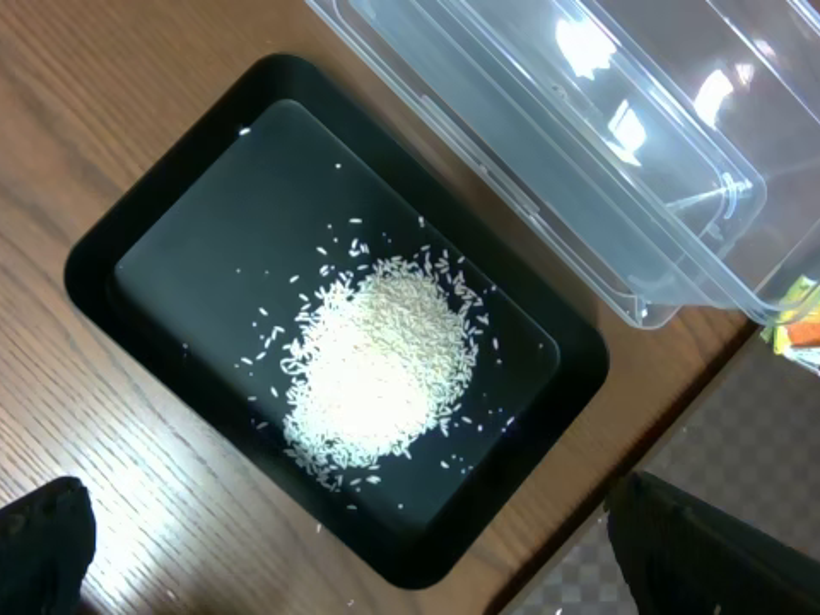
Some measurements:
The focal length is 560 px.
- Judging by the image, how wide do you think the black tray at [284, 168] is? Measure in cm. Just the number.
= 20.4
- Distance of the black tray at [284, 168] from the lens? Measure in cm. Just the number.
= 34.8
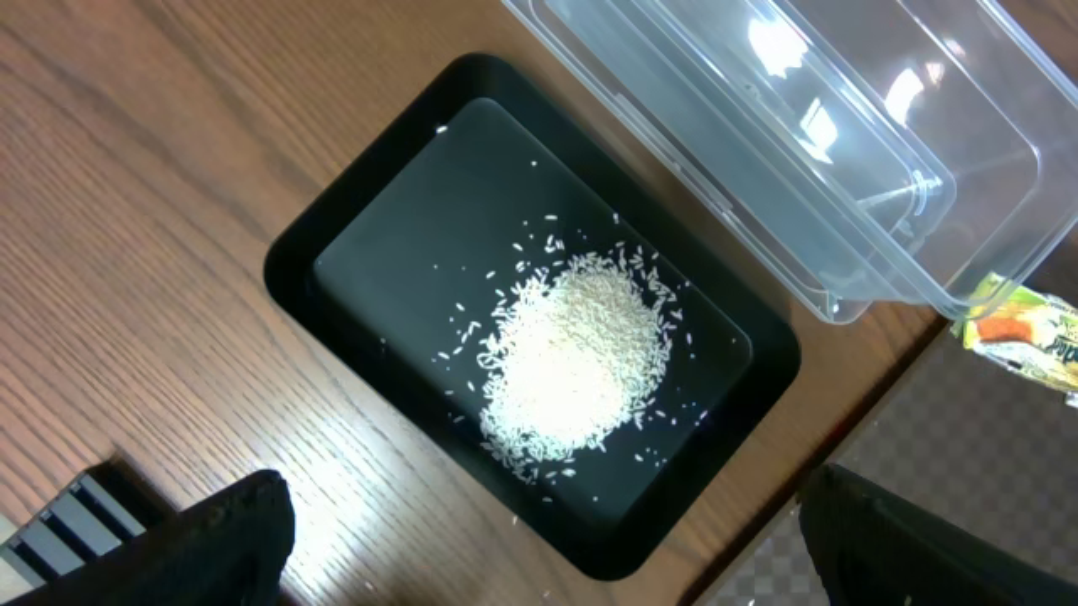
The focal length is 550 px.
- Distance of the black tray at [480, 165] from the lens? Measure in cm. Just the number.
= 34.8
